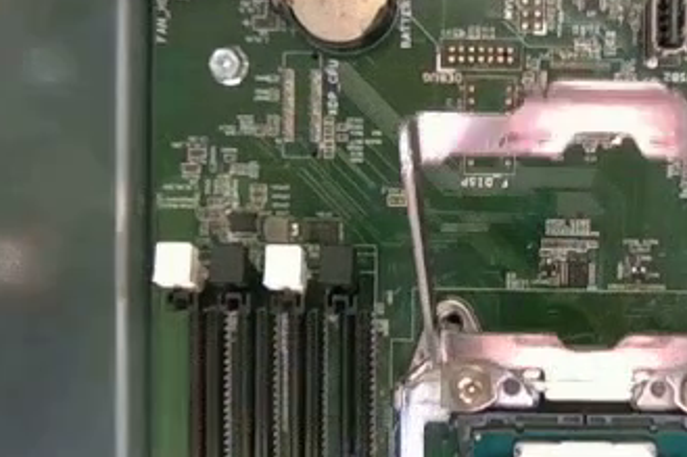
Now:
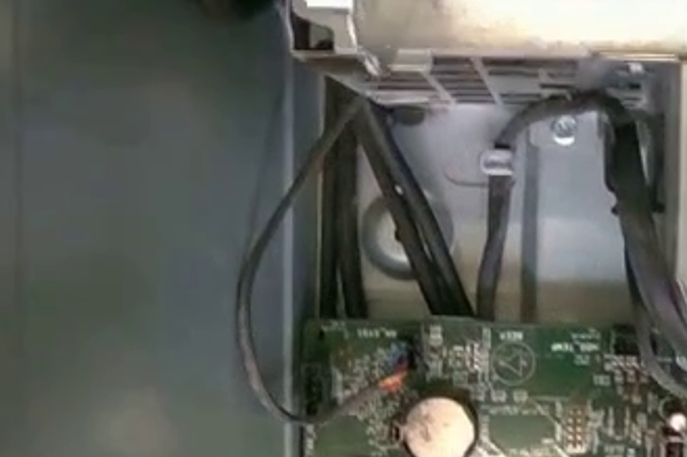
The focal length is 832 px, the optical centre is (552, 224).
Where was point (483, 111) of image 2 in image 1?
out of view
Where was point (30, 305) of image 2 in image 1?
out of view
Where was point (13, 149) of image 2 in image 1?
out of view
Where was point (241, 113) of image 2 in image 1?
out of view
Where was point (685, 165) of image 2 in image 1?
out of view
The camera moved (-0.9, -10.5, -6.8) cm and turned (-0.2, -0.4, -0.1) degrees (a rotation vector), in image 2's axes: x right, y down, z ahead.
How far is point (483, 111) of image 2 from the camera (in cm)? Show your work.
In image 1: out of view, so can't triangulate
Depth ≈ 25.0 cm
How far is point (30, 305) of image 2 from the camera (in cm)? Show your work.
In image 1: out of view, so can't triangulate
Depth ≈ 11.6 cm
